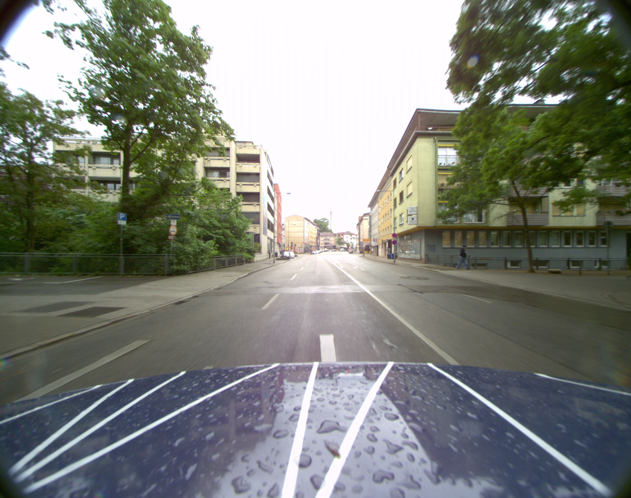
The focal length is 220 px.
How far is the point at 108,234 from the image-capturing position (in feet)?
40.2

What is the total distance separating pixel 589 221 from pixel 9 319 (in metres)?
39.5

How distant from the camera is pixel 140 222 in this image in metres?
13.7

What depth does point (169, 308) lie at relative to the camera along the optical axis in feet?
23.2

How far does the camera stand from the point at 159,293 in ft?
29.6

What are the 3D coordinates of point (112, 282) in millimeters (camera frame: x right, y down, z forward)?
(-10084, 1531, 10952)

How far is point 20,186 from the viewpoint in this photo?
1351cm

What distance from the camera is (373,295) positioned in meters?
7.84

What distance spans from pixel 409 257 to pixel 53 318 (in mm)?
29437

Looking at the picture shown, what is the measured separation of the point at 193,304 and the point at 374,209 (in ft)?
195

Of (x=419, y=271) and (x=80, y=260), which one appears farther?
(x=419, y=271)

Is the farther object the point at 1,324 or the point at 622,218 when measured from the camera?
the point at 622,218

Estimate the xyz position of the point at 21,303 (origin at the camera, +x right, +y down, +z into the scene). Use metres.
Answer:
(-9.49, 1.67, 7.13)

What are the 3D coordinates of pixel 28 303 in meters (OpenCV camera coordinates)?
(-9.24, 1.67, 7.09)

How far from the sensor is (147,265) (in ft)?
43.4

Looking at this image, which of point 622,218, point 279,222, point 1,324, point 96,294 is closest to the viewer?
point 1,324

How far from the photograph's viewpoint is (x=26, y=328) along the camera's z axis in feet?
16.0

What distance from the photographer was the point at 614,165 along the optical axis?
1272 cm

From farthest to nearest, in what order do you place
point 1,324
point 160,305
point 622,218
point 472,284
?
point 622,218 → point 472,284 → point 160,305 → point 1,324

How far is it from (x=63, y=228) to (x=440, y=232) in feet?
110

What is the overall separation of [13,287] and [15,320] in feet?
22.1

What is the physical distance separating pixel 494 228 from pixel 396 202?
12.2 meters

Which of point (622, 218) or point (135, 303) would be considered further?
point (622, 218)
